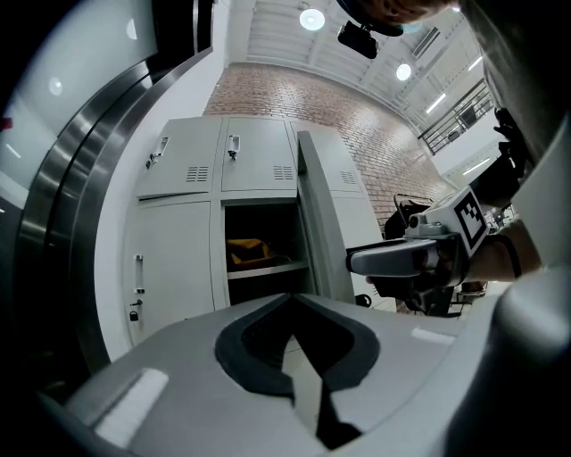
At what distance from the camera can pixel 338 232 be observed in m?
0.159

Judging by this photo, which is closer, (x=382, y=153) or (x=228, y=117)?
(x=228, y=117)

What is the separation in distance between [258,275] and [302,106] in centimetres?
202.7

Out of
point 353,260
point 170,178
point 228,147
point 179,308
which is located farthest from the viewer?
point 228,147

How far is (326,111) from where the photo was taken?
1.513 meters

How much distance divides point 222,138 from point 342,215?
0.545 m

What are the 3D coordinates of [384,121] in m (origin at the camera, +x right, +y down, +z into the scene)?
(2.138, -2.274, 2.088)

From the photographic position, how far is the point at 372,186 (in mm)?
1175

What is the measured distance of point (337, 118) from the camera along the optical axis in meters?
1.510

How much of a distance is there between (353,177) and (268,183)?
1.248ft

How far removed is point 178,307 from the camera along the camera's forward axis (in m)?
0.256

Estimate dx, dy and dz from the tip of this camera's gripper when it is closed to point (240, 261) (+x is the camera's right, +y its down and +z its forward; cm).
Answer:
(-16.0, 6.5, 31.4)

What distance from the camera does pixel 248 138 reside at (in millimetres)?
475

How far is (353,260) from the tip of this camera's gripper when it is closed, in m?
0.074

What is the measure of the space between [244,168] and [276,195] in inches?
5.88

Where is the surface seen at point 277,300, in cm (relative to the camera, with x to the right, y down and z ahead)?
(-0.7, 5.6, 9.4)

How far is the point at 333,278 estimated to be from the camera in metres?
0.148

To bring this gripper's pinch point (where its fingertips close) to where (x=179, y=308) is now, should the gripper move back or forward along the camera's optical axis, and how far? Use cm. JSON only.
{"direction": "forward", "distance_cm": 14.6}

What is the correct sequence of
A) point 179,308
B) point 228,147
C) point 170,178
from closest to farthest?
point 179,308 → point 170,178 → point 228,147

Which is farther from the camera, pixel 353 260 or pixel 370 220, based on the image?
pixel 370 220

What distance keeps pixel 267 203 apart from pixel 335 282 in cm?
33.8

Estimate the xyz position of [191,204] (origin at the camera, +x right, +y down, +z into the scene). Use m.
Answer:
(-0.282, -0.064, 0.348)

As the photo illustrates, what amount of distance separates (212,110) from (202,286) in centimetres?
171.9

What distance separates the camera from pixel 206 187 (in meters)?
0.375

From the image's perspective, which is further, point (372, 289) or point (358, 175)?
point (358, 175)

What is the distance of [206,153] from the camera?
0.409m

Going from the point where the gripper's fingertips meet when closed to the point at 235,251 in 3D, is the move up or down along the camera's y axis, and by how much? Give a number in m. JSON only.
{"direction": "down", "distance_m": 0.029}
